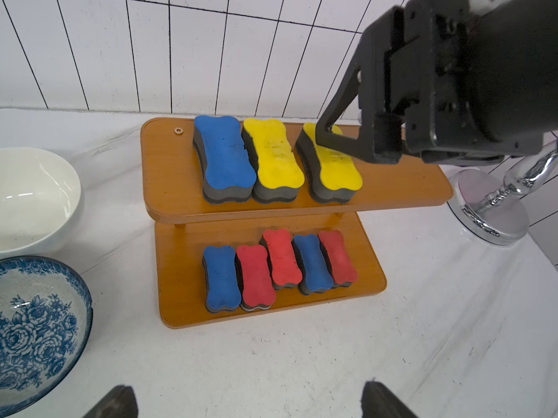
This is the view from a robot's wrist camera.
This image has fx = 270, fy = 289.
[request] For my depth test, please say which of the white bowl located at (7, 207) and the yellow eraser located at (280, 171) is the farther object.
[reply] the white bowl
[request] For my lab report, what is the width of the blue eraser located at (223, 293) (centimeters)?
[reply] 3.3 centimeters
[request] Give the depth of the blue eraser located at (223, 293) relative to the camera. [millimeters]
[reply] 289 millimeters
